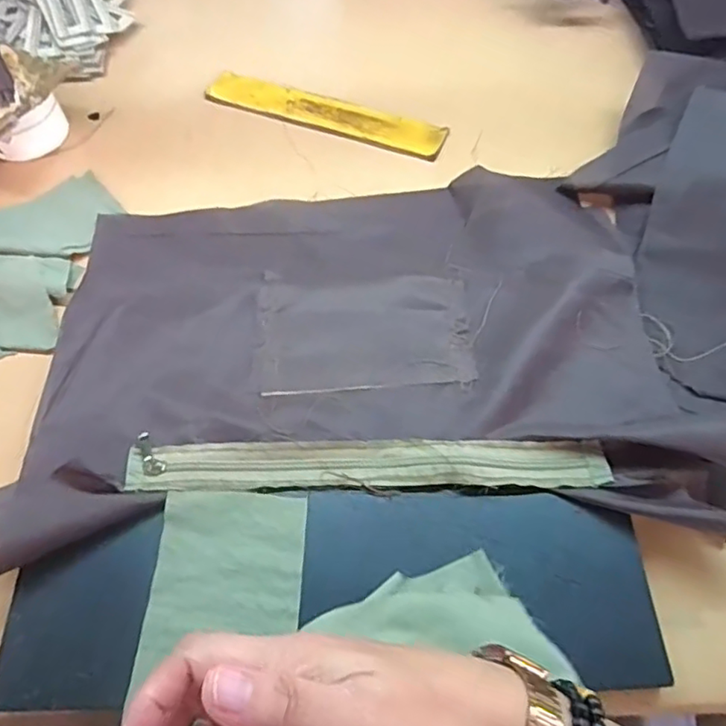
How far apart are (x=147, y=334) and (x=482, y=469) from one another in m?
0.282

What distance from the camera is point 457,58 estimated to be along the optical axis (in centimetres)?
68.9

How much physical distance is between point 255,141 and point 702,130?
1.391ft

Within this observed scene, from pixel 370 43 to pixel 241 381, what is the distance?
485mm

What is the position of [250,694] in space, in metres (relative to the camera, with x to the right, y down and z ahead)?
(-0.038, 0.110, 0.197)

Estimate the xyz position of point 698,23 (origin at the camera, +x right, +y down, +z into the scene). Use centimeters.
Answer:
(33.8, -34.2, 59.8)

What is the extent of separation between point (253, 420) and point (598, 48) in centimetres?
58.3

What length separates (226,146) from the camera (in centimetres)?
62.9

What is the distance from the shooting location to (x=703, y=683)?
0.370 meters

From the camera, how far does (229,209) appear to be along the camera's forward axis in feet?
1.919

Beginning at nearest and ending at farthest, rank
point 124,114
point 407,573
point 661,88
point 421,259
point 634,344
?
point 407,573 < point 634,344 < point 421,259 < point 661,88 < point 124,114

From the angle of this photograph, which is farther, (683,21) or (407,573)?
(683,21)

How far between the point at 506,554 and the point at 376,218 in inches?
12.74

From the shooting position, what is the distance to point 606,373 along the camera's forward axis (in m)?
0.447

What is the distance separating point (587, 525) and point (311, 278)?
0.950 feet

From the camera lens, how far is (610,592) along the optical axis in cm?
37.2

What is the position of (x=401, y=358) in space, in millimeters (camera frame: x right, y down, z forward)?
(30, -3, 460)

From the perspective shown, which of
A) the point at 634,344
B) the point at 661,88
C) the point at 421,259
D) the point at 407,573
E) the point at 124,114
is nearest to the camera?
the point at 407,573

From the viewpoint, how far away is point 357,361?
1.516ft

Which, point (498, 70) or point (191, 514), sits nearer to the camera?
point (191, 514)

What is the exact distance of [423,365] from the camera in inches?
17.95

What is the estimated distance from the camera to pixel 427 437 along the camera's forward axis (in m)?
0.428

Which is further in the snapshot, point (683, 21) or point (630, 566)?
point (683, 21)
